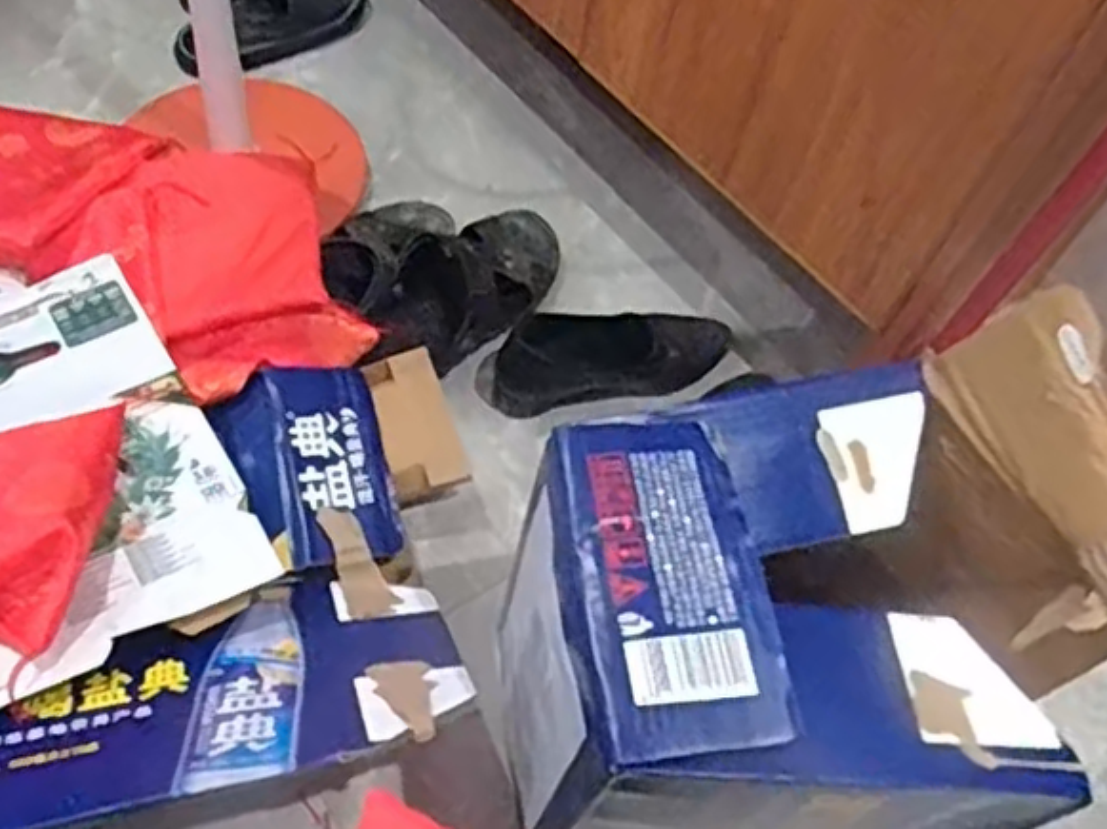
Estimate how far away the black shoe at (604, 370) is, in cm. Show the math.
Opposite edges: (476, 376), (732, 334)
Physical size across the view ≈ 23.6 cm
Size in pixels = sqrt((732 - 476)^2 + (376 - 334)^2) = 259 px
Focal length ≈ 1070 px
Distance = focal length * physical size / size in pixels = 1070 * 23.6 / 259 = 97.5 cm
